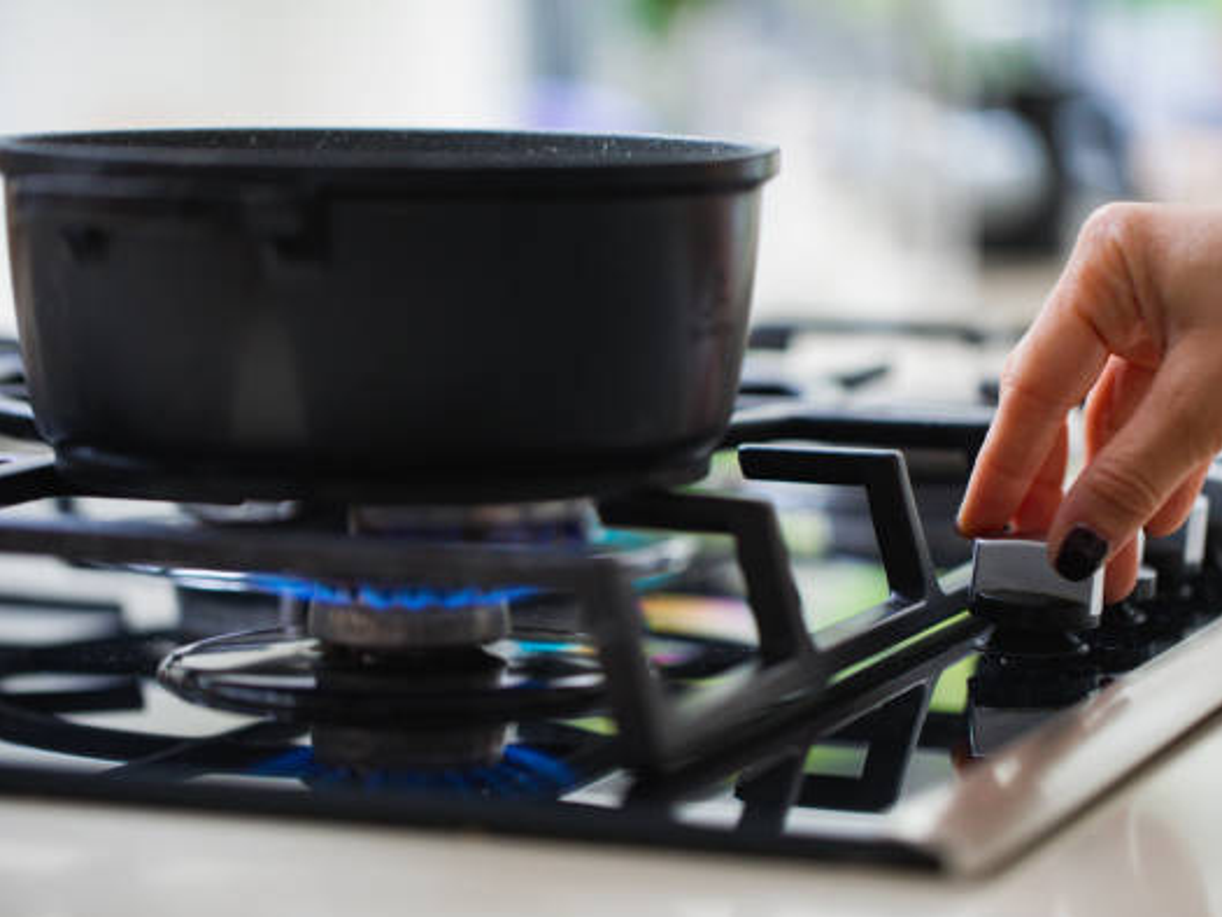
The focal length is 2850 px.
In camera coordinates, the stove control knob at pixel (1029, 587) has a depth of 780 millimetres.
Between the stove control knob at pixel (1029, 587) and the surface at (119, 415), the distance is 251 millimetres.
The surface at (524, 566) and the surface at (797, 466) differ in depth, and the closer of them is the surface at (524, 566).
